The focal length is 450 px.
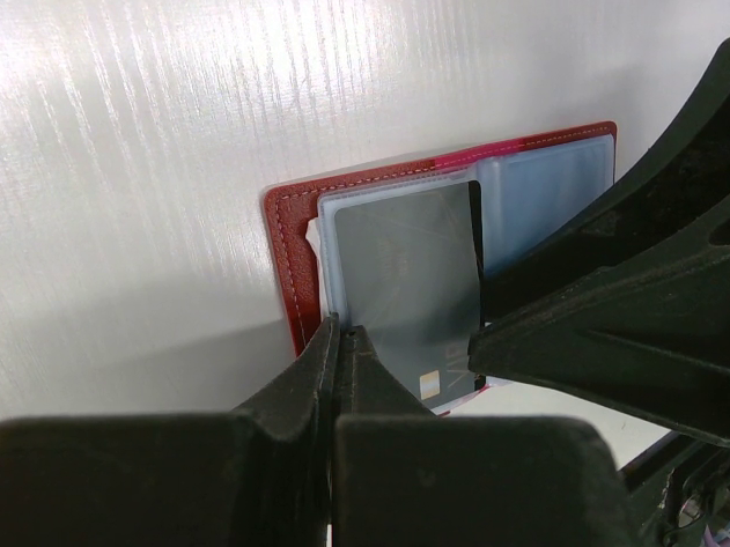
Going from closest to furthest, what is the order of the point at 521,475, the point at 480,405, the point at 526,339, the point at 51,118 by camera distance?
1. the point at 521,475
2. the point at 51,118
3. the point at 526,339
4. the point at 480,405

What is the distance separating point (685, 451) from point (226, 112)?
38.9 centimetres

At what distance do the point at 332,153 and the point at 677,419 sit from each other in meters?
0.130

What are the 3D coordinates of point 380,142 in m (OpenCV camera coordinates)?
(0.005, -0.042, 0.147)

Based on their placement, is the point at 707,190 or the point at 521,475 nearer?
the point at 521,475

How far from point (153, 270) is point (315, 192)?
5.1 centimetres

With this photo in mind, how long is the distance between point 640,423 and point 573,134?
0.203 meters

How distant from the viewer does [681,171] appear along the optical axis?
0.453ft

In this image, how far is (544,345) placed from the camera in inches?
5.40

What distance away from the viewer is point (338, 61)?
0.134m

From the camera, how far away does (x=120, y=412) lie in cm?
13.3

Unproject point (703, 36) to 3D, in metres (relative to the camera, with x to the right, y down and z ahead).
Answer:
(0.161, -0.113, 0.213)

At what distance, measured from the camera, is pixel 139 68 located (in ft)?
0.364

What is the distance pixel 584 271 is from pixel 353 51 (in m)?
0.107

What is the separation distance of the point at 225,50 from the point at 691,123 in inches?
5.44

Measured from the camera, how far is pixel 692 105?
0.458ft

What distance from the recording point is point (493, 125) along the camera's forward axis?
16.7cm

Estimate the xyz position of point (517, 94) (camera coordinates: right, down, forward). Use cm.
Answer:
(5.7, -6.7, 16.8)

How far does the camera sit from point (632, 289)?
12.0 cm

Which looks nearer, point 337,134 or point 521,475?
point 521,475

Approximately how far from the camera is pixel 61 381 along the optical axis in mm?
120

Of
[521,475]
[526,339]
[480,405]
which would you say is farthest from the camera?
[480,405]

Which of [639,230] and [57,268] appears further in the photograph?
[639,230]
